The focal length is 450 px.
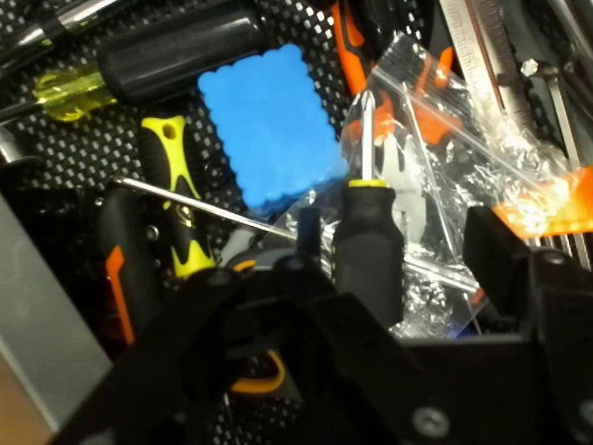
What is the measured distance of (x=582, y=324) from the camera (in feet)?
0.286

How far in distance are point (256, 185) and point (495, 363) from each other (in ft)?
0.421

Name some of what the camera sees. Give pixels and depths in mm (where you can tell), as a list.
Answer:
- screwdriver (369,259)
- blue sponge-like block (273,124): 197 mm
- plastic bag (433,178)

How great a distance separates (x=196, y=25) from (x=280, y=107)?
5.6 cm

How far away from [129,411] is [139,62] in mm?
173

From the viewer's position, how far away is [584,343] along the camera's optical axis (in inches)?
3.25

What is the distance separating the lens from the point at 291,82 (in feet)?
0.648

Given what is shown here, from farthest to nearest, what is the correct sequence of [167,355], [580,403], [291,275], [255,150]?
[255,150] > [291,275] > [167,355] > [580,403]

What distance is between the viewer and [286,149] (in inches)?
7.74

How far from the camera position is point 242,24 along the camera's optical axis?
0.672 ft

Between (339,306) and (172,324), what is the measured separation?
1.49 inches

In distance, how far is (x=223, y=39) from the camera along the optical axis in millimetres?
206

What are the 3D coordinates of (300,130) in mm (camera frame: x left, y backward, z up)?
(-2, -197, 40)

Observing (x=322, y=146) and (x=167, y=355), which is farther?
(x=322, y=146)

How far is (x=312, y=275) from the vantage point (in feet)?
0.403

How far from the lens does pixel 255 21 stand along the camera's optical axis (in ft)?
0.675

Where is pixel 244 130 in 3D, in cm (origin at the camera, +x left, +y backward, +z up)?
(2.2, -19.8, 4.0)

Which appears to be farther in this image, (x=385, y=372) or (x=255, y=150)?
(x=255, y=150)
